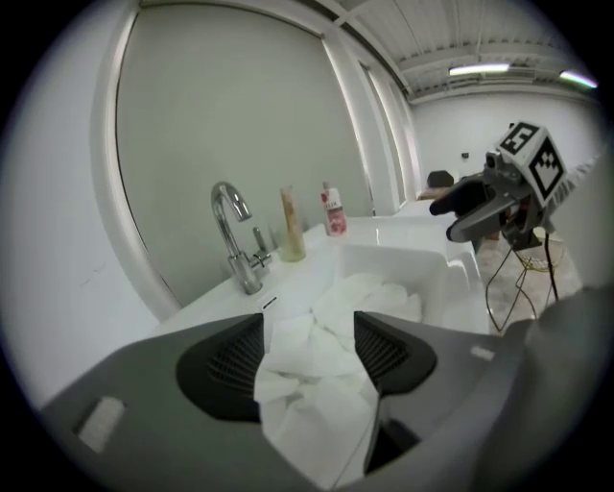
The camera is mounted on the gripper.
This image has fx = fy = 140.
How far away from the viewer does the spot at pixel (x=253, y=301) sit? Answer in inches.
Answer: Approximately 12.4 inches.
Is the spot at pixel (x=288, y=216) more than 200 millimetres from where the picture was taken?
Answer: Yes
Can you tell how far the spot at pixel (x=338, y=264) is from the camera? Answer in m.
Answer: Roughly 0.457 metres.
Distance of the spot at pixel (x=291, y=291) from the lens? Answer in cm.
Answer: Maybe 35.5 centimetres.
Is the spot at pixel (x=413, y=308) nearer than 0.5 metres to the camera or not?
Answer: Yes
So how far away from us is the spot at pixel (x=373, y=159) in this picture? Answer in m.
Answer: Estimated at 1.098 metres.
